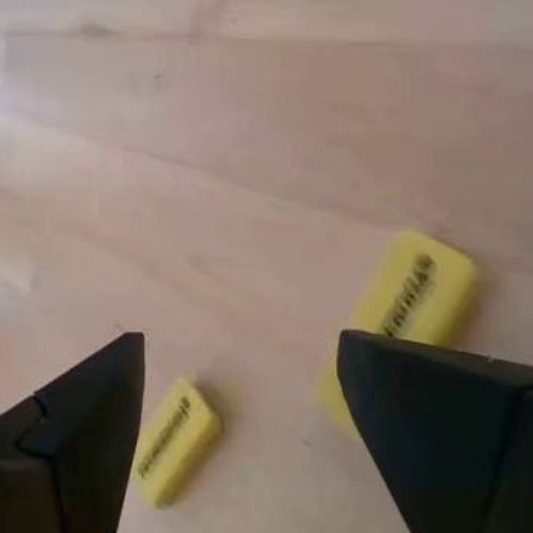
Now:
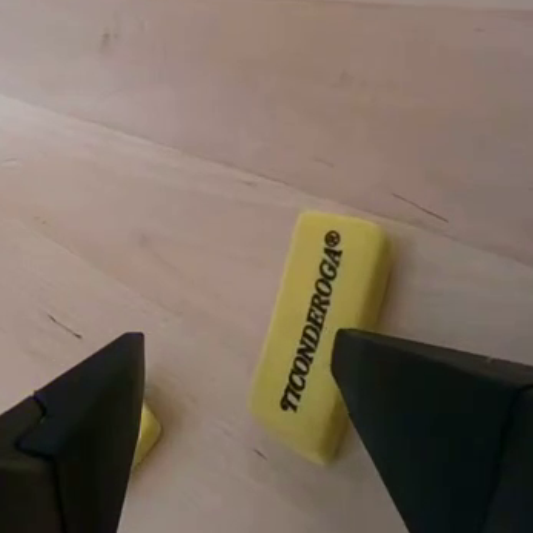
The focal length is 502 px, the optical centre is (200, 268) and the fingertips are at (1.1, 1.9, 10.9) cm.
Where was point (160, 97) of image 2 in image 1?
[207, 133]
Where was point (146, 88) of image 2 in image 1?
[194, 125]
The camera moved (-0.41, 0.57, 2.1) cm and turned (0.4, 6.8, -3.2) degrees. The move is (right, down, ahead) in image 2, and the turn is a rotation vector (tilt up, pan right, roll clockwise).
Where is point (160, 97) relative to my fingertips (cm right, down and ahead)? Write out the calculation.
Match in image 1: (207, 133)
Lens distortion: small
With the camera's turn undone = (207, 133) rotated by (-0.4, -6.8, 3.2) degrees = (155, 135)
Parallax in y = 135 − 97 = 38 px
Pixels from centre = 135 − 268 = -133 px
Depth = (focal length × move down − pixels from centre × move ahead) ÷ parallax = (502 × 0.57 − (-133) × 2.1) ÷ 38 = (286.14 − (-279.3)) ÷ 38 = 565.44 ÷ 38 = 14.9 cm
Right of the camera = (x − centre x) × depth ÷ focal length = (160 − 200) × 14.9 ÷ 502 = -1.2 cm
Down from the camera = (y − centre y) × depth ÷ focal length = (97 − 268) × 14.9 ÷ 502 = -5.1 cm
Offset = (right, down, depth) − fingertips = (-1.2, -5.1, 14.9) − (1.1, 1.9, 10.9) = (-2.3, -7.0, 4.0) cm
If I closed now, would that point be between the fingertips? no
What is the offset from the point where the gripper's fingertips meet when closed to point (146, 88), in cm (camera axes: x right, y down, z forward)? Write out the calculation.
Match in image 1: (194, 125)
Lens distortion: small
With the camera's turn undone = (194, 125) rotated by (-0.4, -6.8, 3.2) degrees = (142, 126)
Parallax in y = 126 − 88 = 38 px
Pixels from centre = 126 − 268 = -142 px
Depth = (focal length × move down − pixels from centre × move ahead) ÷ parallax = (502 × 0.57 − (-142) × 2.1) ÷ 38 = (286.14 − (-298.2)) ÷ 38 = 584.34 ÷ 38 = 15.4 cm
Right of the camera = (x − centre x) × depth ÷ focal length = (146 − 200) × 15.4 ÷ 502 = -1.7 cm
Down from the camera = (y − centre y) × depth ÷ focal length = (88 − 268) × 15.4 ÷ 502 = -5.5 cm
Offset = (right, down, depth) − fingertips = (-1.7, -5.5, 15.4) − (1.1, 1.9, 10.9) = (-2.8, -7.4, 4.5) cm
If I closed now, would that point be between the fingertips? no
